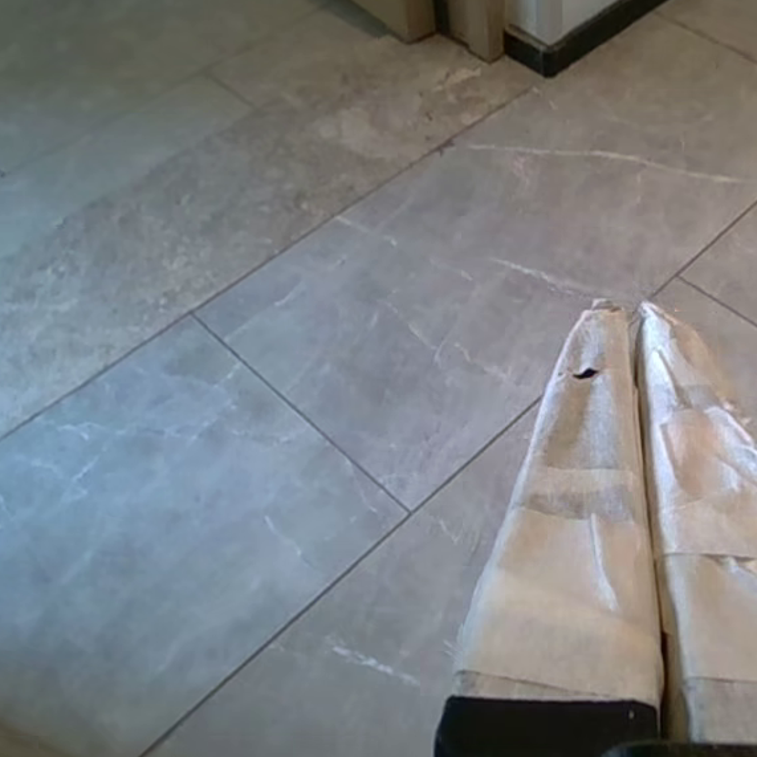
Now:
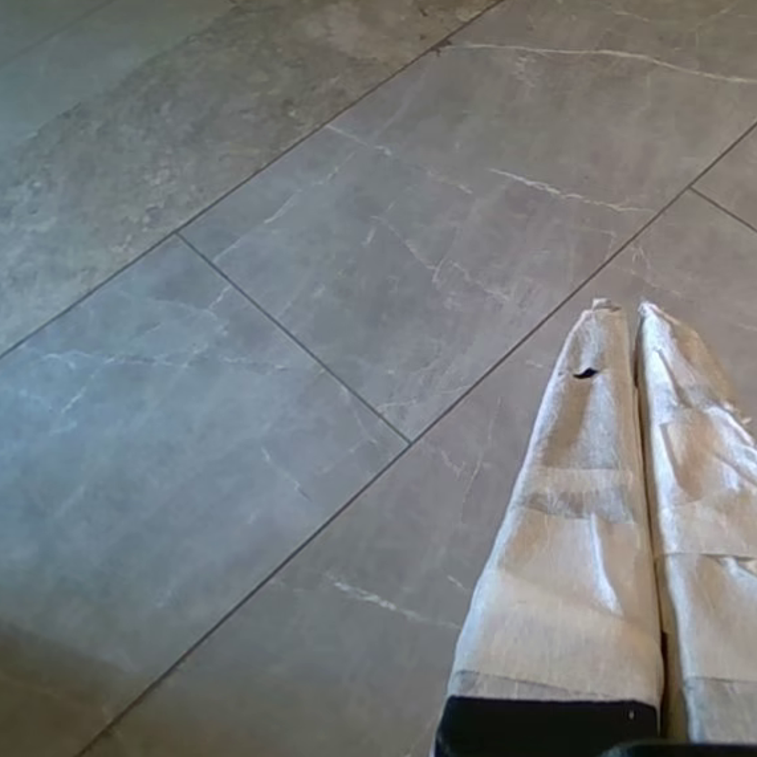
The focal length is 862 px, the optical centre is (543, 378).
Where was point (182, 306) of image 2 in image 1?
[193, 382]
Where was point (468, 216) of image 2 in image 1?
[468, 301]
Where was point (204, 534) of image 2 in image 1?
[207, 600]
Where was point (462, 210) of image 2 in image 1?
[462, 294]
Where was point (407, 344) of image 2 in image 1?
[409, 418]
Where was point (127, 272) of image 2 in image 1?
[143, 350]
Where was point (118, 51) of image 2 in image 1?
[143, 148]
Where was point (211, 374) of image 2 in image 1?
[219, 446]
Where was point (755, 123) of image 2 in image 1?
[737, 218]
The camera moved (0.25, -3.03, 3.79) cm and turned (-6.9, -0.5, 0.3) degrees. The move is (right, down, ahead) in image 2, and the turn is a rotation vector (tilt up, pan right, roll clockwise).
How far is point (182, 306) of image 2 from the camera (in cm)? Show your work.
Match in image 1: (193, 382)
Lens distortion: small
Corrected for the turn = (193, 382) rotated by (6.9, 0.5, -0.3) degrees = (199, 280)
Parallax in y = 280 − 306 = -26 px
Pixels from centre = 280 − 378 = -98 px
Depth = (focal length × move down − pixels from centre × move ahead) ÷ parallax = (862 × (-3.03) − (-98) × 3.79) ÷ (-26) = (-2611.86 − (-371.42)) ÷ (-26) = -2240.44 ÷ (-26) = 86.2 cm
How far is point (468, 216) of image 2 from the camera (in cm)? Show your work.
Match in image 1: (468, 301)
Lens distortion: small
Corrected for the turn = (468, 301) rotated by (6.9, 0.5, -0.3) degrees = (474, 195)
Parallax in y = 195 − 216 = -21 px
Pixels from centre = 195 − 378 = -183 px
Depth = (focal length × move down − pixels from centre × move ahead) ÷ parallax = (862 × (-3.03) − (-183) × 3.79) ÷ (-21) = (-2611.86 − (-693.57)) ÷ (-21) = -1918.29 ÷ (-21) = 91.3 cm
